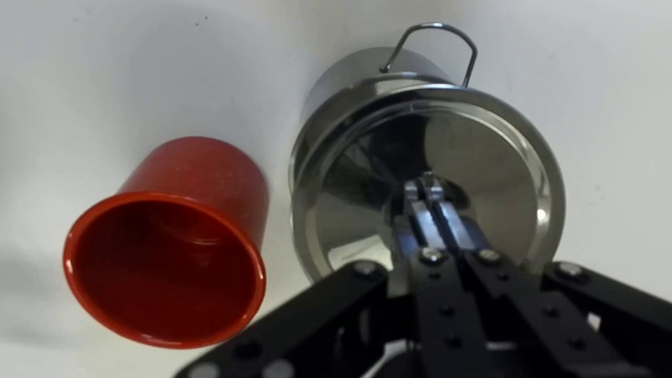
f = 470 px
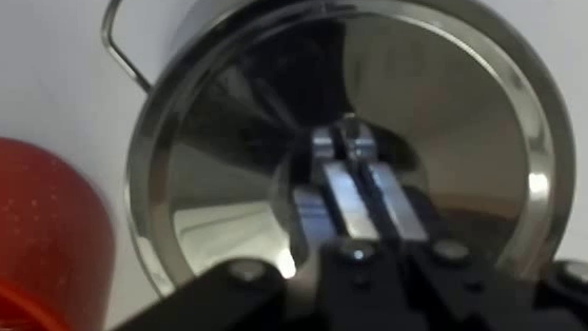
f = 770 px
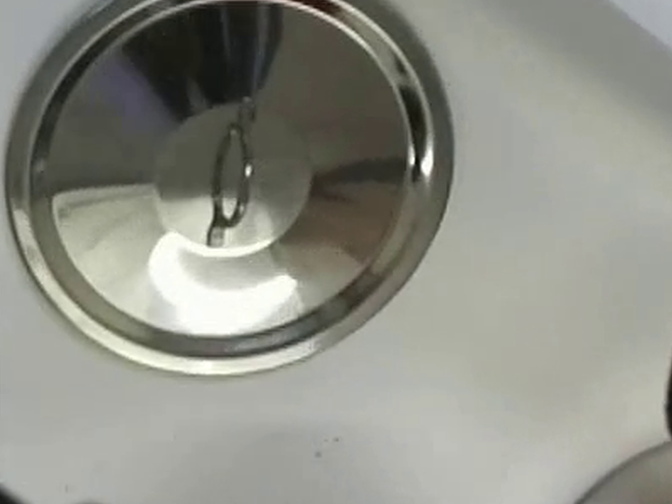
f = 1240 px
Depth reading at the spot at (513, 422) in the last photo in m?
0.327
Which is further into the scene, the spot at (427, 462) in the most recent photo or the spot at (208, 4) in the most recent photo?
spot at (427, 462) in the most recent photo
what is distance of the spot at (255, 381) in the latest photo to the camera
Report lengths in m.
0.306
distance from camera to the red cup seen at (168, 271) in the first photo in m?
0.279
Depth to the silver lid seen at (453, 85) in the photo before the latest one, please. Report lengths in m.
0.176
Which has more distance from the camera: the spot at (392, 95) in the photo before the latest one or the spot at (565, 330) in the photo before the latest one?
spot at (392, 95) in the photo before the latest one
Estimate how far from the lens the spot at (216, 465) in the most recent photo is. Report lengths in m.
0.314
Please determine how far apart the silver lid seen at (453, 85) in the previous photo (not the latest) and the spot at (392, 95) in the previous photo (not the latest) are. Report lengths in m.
0.014
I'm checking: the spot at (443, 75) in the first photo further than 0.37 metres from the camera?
no
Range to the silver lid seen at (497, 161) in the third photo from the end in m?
0.180
